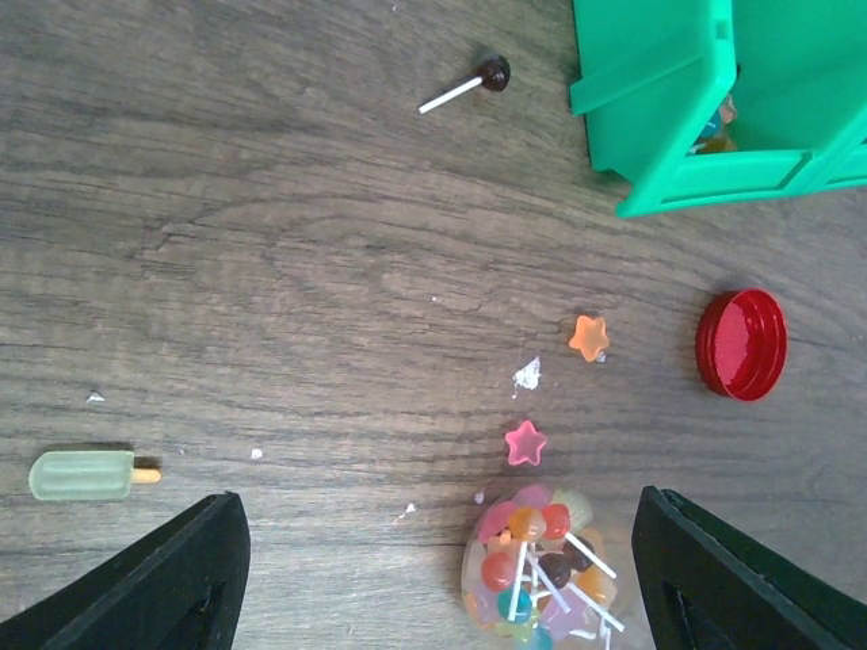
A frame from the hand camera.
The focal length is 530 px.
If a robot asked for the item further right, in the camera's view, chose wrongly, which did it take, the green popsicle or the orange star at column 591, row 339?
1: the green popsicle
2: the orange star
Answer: 1
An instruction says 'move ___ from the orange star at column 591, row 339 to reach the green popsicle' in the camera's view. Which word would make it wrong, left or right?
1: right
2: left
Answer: 1
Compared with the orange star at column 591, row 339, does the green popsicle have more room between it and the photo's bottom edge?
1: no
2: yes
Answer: 1
